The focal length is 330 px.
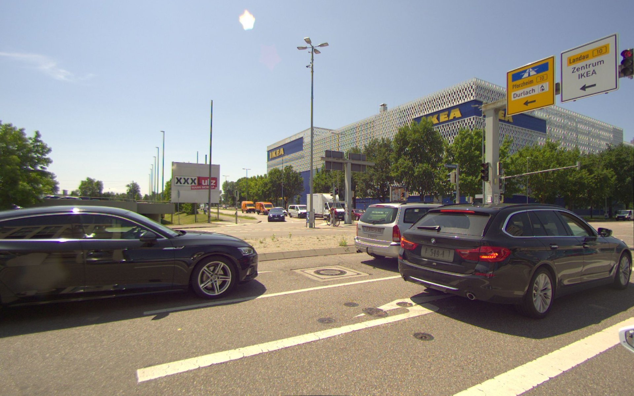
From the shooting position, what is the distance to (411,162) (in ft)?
221

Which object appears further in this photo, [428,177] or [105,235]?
[428,177]

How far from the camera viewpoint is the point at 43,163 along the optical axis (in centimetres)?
2563

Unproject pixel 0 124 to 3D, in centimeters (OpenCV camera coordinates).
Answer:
(-2305, -526, 2351)

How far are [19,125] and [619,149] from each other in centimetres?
10196

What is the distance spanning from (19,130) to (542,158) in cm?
6979

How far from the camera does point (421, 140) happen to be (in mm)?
64195

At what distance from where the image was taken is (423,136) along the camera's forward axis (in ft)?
214

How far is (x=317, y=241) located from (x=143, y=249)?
6.48 m

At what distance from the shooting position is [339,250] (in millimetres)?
9465

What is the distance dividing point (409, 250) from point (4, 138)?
1222 inches

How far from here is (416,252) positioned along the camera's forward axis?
4.62m

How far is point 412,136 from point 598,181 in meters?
33.8

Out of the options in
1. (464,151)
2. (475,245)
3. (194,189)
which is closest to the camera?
(475,245)

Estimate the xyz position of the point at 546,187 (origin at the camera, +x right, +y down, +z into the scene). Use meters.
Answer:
(38.86, -2.08, 55.48)

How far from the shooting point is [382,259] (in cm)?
827

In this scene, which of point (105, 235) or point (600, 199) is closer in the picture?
point (105, 235)

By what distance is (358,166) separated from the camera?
32.7 metres

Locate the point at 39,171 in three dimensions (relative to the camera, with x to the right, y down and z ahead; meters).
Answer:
(-21.21, -2.14, 24.66)

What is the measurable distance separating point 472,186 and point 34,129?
56.4 m

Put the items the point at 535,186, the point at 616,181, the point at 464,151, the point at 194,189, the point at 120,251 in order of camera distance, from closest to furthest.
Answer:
the point at 120,251
the point at 194,189
the point at 464,151
the point at 535,186
the point at 616,181

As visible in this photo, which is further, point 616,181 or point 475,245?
point 616,181

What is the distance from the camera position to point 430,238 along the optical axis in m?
4.45
